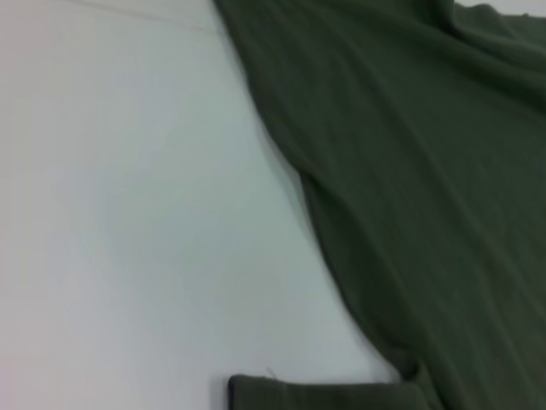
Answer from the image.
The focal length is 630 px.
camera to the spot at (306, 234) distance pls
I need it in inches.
12.5 in
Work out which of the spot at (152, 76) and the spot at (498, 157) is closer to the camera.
the spot at (152, 76)
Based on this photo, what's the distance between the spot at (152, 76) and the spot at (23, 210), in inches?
5.0 in
